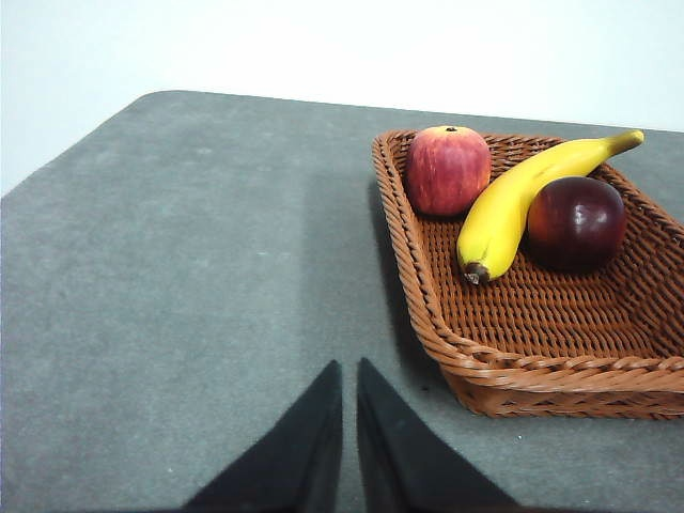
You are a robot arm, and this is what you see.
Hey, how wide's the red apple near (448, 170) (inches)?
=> 2.6
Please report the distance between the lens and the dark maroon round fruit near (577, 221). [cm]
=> 32.5
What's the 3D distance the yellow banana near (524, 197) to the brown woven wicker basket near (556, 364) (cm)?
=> 18.5
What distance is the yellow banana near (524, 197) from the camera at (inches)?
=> 14.2
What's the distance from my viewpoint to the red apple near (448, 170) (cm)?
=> 37.2
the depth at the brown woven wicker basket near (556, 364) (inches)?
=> 8.1
